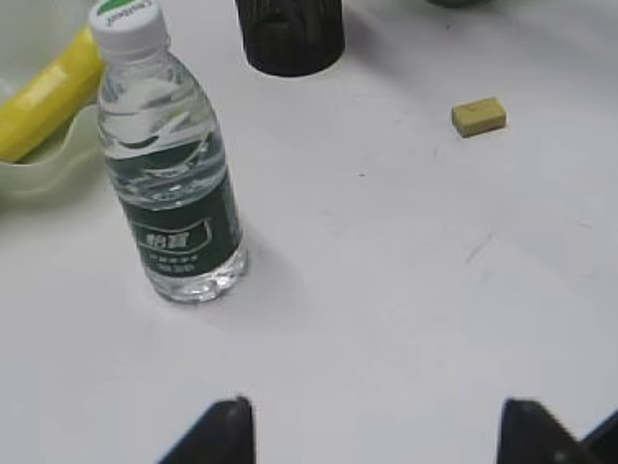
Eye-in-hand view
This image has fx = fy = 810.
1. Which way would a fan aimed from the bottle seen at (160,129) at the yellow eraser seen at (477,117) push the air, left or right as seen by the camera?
right
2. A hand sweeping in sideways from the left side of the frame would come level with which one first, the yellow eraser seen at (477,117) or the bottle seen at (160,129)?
the bottle
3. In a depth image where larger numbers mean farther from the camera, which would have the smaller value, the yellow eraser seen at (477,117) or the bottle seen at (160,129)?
the bottle
